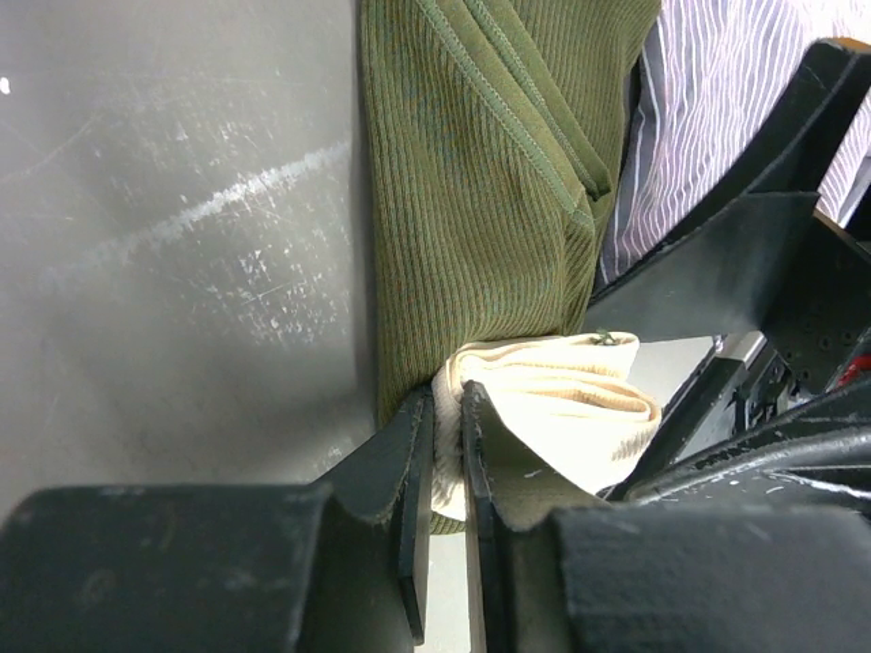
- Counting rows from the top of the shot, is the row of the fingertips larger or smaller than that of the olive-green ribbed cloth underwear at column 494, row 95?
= Larger
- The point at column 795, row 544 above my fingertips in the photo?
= No
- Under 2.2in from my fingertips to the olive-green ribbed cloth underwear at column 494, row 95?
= No
